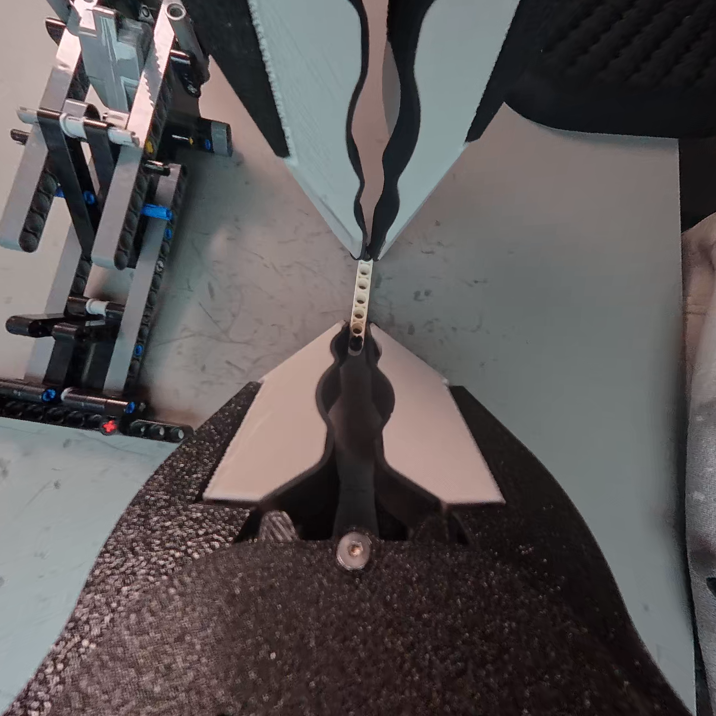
> What's the spatial distance between the surface at (x=303, y=452) and the surface at (x=394, y=306)?
distance from the surface at (x=303, y=452) to the surface at (x=394, y=306) is roughly 4.2 inches
> What's the spatial distance between the surface at (x=669, y=173) and the surface at (x=481, y=335)?
distance from the surface at (x=669, y=173) to the surface at (x=481, y=335) is roughly 7.2 inches
> What's the spatial distance between the surface at (x=130, y=414) and the surface at (x=328, y=213)?
distance from the surface at (x=130, y=414) to the surface at (x=328, y=213) is roughly 4.6 inches
> Which one is farther, camera-wise: the surface at (x=328, y=213) or the surface at (x=481, y=335)?
When the surface at (x=328, y=213) and the surface at (x=481, y=335) are compared by camera distance, the farther is the surface at (x=481, y=335).
> Taking 4 inches as the threshold, is the surface at (x=394, y=306) beyond it from the camera?
Yes.
> For this image, determine the depth of the surface at (x=130, y=414).
The image puts the surface at (x=130, y=414) at a depth of 5.0 inches.
